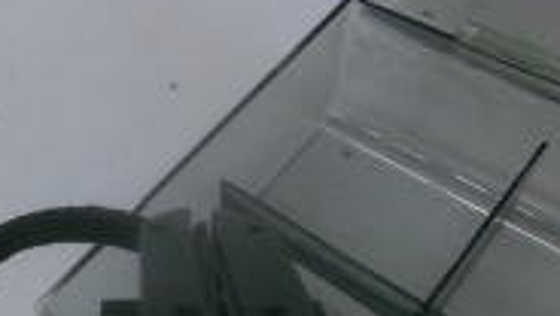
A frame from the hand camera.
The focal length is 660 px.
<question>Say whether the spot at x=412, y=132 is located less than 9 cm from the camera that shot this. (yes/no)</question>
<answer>No.</answer>
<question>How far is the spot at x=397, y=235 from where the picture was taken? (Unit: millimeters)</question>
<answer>Around 196 mm.</answer>
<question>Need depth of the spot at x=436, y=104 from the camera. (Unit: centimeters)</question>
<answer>Around 20.3 cm.</answer>
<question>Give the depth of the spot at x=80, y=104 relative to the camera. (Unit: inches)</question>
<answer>Around 9.0 in.</answer>
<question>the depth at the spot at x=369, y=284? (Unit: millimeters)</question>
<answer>Around 183 mm.</answer>
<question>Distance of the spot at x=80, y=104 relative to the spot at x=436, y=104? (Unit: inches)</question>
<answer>Around 4.6 in.</answer>
